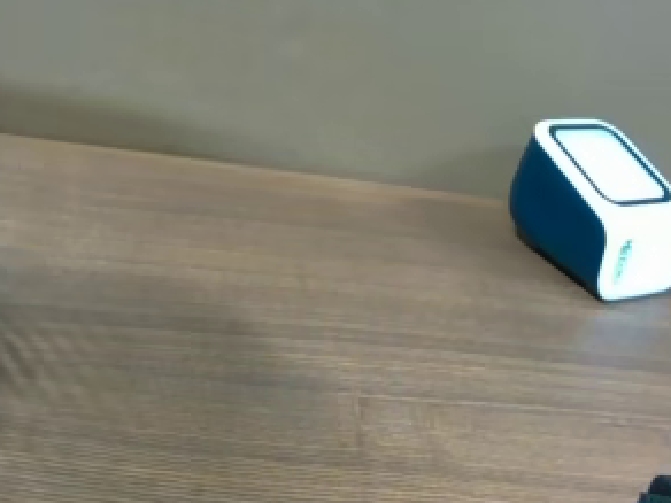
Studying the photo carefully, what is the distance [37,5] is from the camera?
54.4 cm

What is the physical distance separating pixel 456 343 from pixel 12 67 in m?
0.397

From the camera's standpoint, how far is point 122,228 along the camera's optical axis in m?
0.491

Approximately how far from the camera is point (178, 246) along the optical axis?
48.4cm

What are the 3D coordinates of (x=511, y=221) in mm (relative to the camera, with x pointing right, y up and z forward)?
(140, 24, 619)

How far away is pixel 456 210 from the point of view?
617 mm

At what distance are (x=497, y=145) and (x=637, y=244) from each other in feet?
0.533

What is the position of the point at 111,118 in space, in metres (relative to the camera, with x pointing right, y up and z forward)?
(-0.183, 0.108, 0.594)

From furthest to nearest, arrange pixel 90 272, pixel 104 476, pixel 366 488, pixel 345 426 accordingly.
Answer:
pixel 90 272, pixel 345 426, pixel 366 488, pixel 104 476

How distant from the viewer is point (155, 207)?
1.721 feet

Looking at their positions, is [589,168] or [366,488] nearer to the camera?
[366,488]

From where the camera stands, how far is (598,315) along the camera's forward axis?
20.17 inches

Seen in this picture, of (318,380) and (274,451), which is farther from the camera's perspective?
(318,380)

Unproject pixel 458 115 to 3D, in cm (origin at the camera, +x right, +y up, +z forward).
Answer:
(9.8, 11.0, 62.1)

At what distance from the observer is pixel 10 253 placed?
441 mm

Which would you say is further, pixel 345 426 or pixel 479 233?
pixel 479 233

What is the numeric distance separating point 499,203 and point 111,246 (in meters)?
0.335

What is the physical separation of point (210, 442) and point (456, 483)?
4.54 inches

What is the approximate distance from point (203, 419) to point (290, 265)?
15.9 cm

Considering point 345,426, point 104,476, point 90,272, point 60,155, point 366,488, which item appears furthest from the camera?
point 60,155

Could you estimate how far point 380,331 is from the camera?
1.461 ft

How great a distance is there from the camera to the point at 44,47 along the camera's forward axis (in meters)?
0.559

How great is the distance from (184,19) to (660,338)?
0.404m
